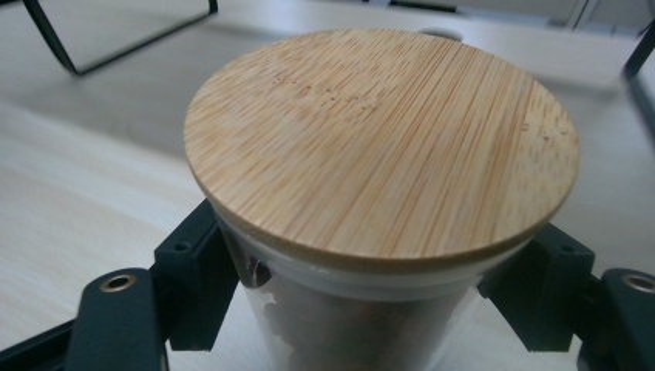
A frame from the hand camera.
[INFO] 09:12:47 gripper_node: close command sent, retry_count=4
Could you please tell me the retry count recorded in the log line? The retry count recorded is 4.
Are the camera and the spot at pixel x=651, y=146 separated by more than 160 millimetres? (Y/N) Y
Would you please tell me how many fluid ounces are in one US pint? There are 16 US fluid ounces in one US pint.
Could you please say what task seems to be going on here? A gripper seems to be grasping or about to grasp a clear jar with a wooden lid.
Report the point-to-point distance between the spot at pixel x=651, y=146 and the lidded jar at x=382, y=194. Roughly 356 millimetres in a straight line.
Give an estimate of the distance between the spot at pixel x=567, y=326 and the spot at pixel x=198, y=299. Straight line: 80 millimetres.
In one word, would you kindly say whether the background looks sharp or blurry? Blurry
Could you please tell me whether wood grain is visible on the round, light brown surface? Yes, wood grain is clearly visible on it.
